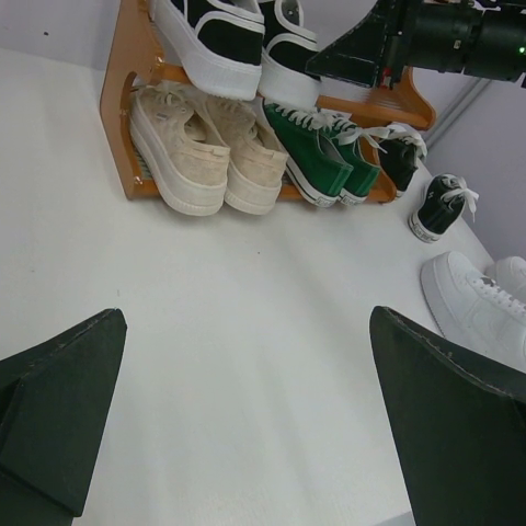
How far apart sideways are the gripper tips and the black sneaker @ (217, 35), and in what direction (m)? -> 0.030 m to the left
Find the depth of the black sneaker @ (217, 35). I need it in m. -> About 0.419 m
